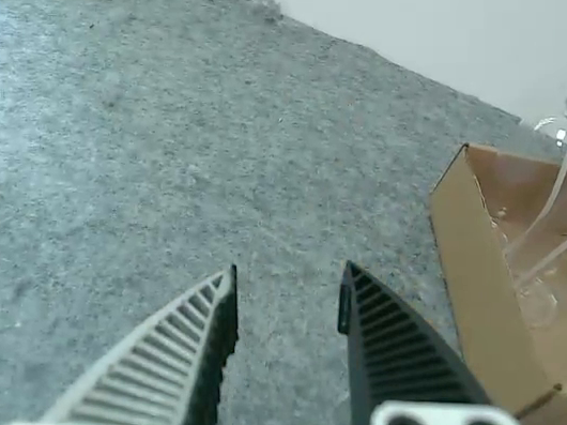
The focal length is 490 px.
Input: Given pixel (x=527, y=15) and pixel (x=61, y=196), return the one farther from the camera.
[1] pixel (x=61, y=196)
[2] pixel (x=527, y=15)
Output: 2
Input: What is the distance between the camera and pixel (x=90, y=64)?
[1] 39.3 centimeters
[2] 81.4 centimeters
Output: 1
Input: Out of pixel (x=133, y=167) and pixel (x=215, y=76), which is closer in?
[1] pixel (x=215, y=76)
[2] pixel (x=133, y=167)
Output: 2
Input: Camera-to-pixel (x=315, y=227) range?
[1] 70.3 centimeters
[2] 141.3 centimeters
[3] 34.9 centimeters
[4] 284.2 centimeters
Output: 3
Input: Camera-to-pixel (x=251, y=180) range?
[1] 63.6 centimeters
[2] 36.0 centimeters
Output: 2
